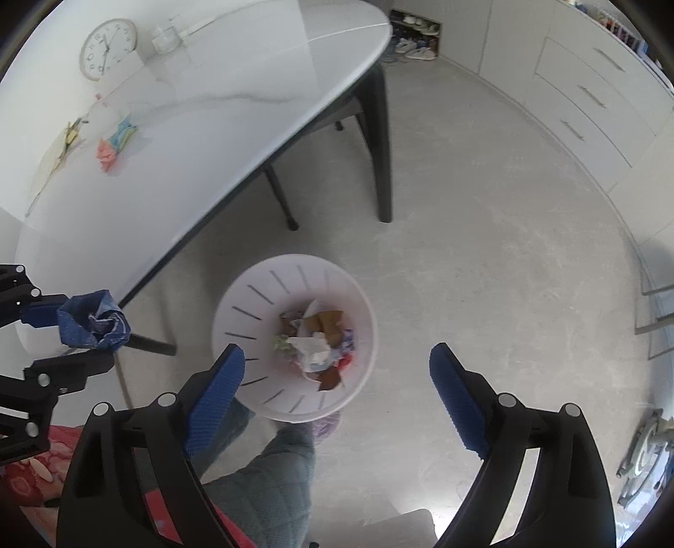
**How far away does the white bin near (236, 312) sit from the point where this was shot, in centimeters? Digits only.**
41.4

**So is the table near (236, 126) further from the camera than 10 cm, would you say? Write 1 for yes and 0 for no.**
1

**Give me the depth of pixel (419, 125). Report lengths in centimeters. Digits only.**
111.5

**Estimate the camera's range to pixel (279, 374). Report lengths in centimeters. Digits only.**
49.0

